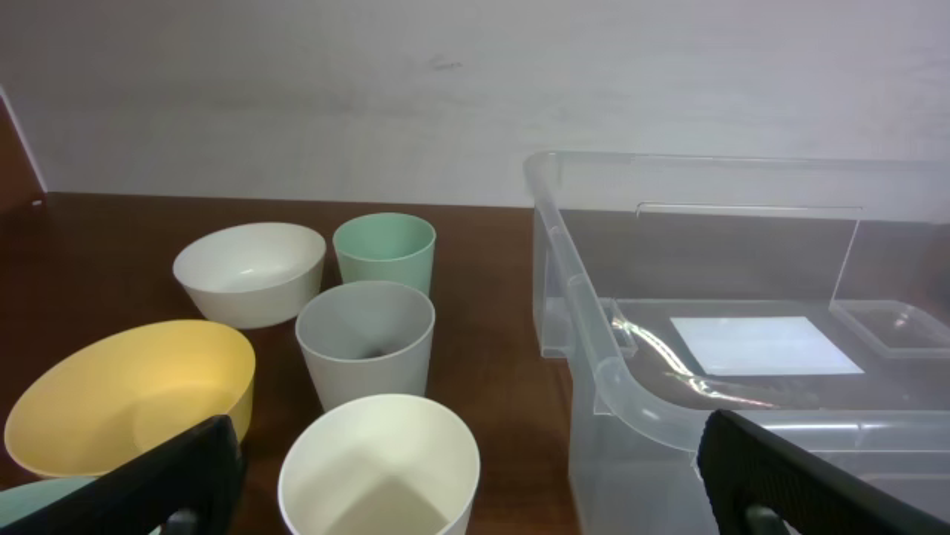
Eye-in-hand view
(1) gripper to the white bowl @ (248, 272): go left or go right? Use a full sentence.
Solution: Measured against the claw, the white bowl @ (248, 272) lies left.
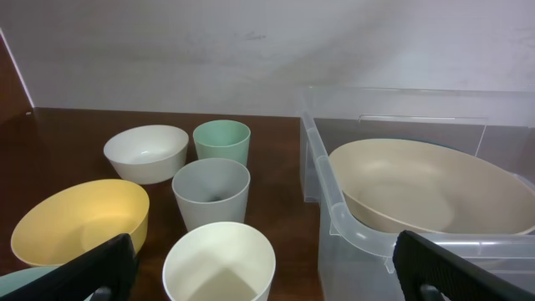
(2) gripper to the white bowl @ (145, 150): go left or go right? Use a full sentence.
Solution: Measured against the claw, the white bowl @ (145, 150) lies left.
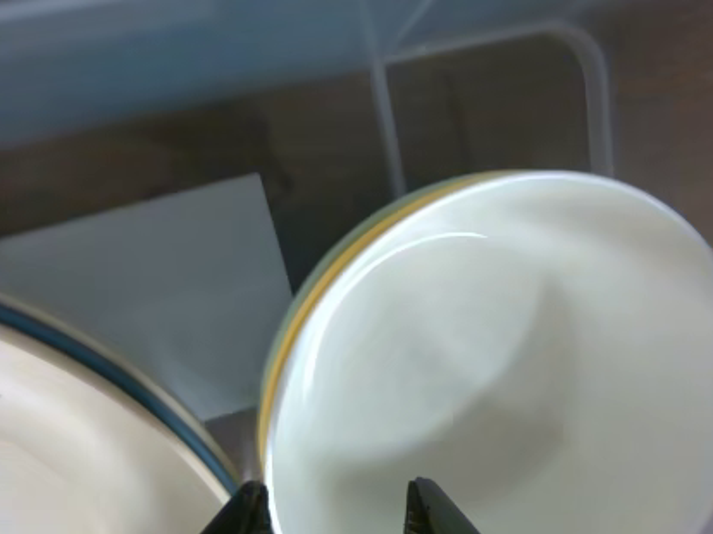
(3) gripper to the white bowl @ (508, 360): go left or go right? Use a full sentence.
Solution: Measured against the claw, the white bowl @ (508, 360) lies right.
